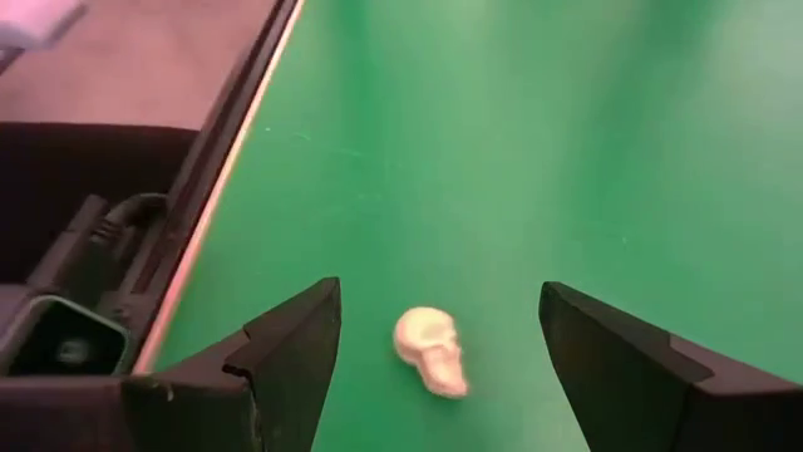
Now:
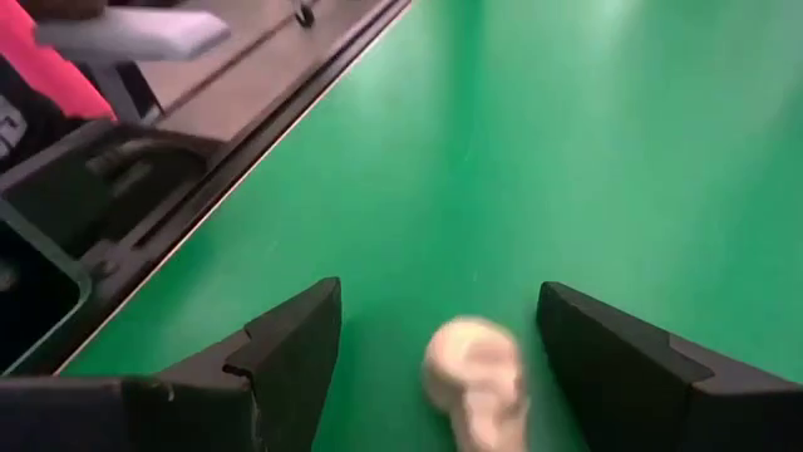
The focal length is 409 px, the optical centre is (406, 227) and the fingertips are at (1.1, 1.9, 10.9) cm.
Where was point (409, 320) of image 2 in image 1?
[377, 313]
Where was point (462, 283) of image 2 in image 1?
[408, 280]
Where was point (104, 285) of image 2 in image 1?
[132, 327]
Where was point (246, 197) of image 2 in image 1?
[221, 229]
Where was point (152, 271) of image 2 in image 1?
[161, 308]
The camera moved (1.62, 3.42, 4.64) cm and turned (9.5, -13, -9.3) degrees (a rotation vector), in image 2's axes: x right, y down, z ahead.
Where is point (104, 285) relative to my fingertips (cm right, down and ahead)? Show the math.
Match in image 1: (132, 327)
Lens distortion: small
Corrected for the turn = (132, 327) rotated by (-9.5, 13, 9.3) degrees = (226, 350)
Disparity in x = 226 - 104 = 122 px
Pixels from centre = 226 - 406 = -180 px
Depth = (focal length * move right - pixels from centre * move ahead) / disparity = (409 * 1.62 - (-180) * 4.64) / 122 = (662.58 - (-835.2)) / 122 = 1497.78 / 122 = 12.3 cm
Right of the camera = (x - centre x) * depth / focal length = (104 - 406) * 12.3 / 409 = -9.1 cm
Down from the camera = (y - centre y) * depth / focal length = (285 - 227) * 12.3 / 409 = 1.7 cm
From the fingertips = (right, down, depth) - fingertips = (-9.1, 1.7, 12.3) - (1.1, 1.9, 10.9) = (-10.2, -0.2, 1.4) cm
If I closed now, would that point be between the fingertips? no
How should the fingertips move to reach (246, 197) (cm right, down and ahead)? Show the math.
Match in image 1: (221, 229)
Lens distortion: small
Corrected for the turn = (221, 229) rotated by (-9.5, 13, 9.3) degrees = (319, 274)
Disparity in y = 274 - 197 = 77 px
Pixels from centre = 274 - 227 = 47 px
Depth = (focal length * move down - pixels from centre * move ahead) / disparity = (409 * 3.42 - 47 * 4.64) / 77 = (1398.78 - 218.08) / 77 = 1180.7 / 77 = 15.3 cm
Right of the camera = (x - centre x) * depth / focal length = (246 - 406) * 15.3 / 409 = -6.0 cm
Down from the camera = (y - centre y) * depth / focal length = (197 - 227) * 15.3 / 409 = -1.1 cm
From the fingertips = (right, down, depth) - fingertips = (-6.0, -1.1, 15.3) - (1.1, 1.9, 10.9) = (-7.1, -3.0, 4.4) cm
If I closed now, would that point be between the fingertips? no
